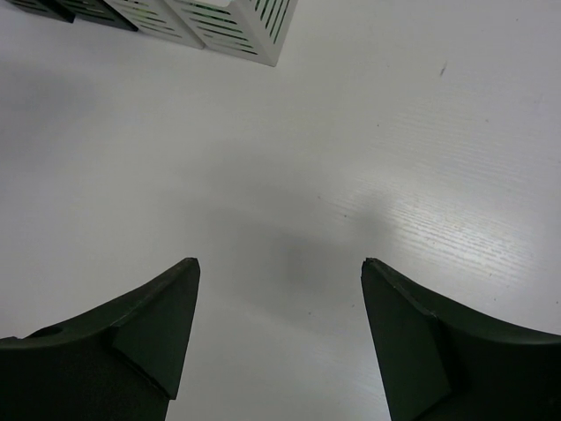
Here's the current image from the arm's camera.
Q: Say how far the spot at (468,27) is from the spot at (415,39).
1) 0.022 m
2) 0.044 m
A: 2
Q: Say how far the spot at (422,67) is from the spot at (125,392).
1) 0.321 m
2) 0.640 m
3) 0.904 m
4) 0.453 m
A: 1
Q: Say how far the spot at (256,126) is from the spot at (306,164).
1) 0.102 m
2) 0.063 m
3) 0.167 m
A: 2
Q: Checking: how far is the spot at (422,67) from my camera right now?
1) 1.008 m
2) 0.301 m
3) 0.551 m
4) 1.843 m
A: 2
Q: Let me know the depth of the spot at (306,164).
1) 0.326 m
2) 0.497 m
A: 1
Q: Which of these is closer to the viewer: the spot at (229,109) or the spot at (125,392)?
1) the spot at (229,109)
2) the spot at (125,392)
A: 2
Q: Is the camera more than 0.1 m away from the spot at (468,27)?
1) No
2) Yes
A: 2
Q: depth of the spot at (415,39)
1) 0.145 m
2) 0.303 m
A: 2
